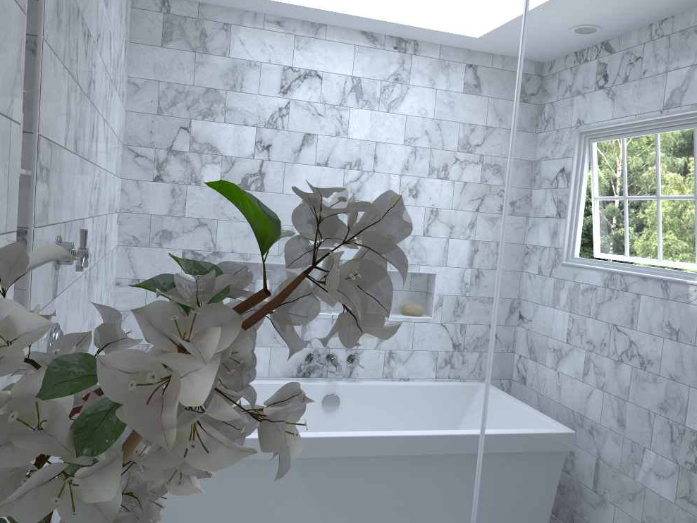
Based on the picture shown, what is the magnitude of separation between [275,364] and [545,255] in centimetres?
233

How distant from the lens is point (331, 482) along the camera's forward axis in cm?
383

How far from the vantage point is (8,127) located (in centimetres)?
384

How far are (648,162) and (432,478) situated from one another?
9.55 feet

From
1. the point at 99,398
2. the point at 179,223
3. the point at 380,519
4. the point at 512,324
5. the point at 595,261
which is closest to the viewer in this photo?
the point at 99,398

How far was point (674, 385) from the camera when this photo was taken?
148 inches

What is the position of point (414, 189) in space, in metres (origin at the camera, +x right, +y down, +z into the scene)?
(0.57, -0.63, 5.46)

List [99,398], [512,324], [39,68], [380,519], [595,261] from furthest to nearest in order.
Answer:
[512,324] → [595,261] → [39,68] → [380,519] → [99,398]

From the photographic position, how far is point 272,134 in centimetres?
561

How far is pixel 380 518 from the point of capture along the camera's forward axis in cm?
368

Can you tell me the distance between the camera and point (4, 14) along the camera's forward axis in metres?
3.88

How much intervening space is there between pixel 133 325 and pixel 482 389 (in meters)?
2.80

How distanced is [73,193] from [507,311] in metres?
3.36

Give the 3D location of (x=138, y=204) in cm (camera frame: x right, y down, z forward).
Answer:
(-181, -49, 537)

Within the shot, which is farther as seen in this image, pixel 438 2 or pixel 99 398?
pixel 438 2

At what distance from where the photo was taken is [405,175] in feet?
18.0

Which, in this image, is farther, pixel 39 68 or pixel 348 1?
pixel 348 1

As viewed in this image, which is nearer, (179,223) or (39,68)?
(39,68)

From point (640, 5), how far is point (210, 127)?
3.70 m

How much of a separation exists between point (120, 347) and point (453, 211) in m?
4.99

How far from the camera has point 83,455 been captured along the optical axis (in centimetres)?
38

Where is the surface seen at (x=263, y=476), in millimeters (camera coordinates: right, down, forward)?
(-528, 1344, 3897)

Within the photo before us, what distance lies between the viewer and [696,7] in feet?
15.9
